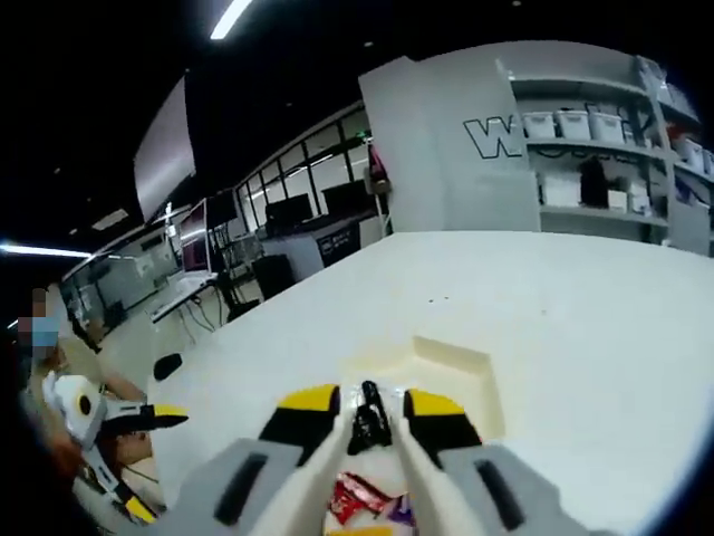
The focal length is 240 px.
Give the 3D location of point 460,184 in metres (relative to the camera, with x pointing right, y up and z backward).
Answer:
(0.411, 0.435, -0.941)

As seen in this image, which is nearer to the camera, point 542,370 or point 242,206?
point 542,370

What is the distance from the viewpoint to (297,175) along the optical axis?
13.380ft

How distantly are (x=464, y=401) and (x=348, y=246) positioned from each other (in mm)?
2267

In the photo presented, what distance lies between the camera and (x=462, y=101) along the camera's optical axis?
1779 mm

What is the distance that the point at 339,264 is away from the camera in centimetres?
88.2

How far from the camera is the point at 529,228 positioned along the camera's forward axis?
2.592ft

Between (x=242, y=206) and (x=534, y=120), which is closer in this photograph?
(x=534, y=120)

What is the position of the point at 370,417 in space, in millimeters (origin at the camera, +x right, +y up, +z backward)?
(1, -80, -120)

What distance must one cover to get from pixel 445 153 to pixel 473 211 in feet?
5.385

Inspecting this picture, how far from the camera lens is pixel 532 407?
0.191 meters

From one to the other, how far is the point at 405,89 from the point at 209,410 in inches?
113.95

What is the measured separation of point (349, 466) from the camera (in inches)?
7.27

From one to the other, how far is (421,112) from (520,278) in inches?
91.89

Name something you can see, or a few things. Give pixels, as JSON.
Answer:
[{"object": "red packet", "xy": [357, 491]}]

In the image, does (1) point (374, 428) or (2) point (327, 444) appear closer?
(2) point (327, 444)

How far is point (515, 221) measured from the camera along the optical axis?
0.825 metres

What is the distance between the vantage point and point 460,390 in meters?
0.247
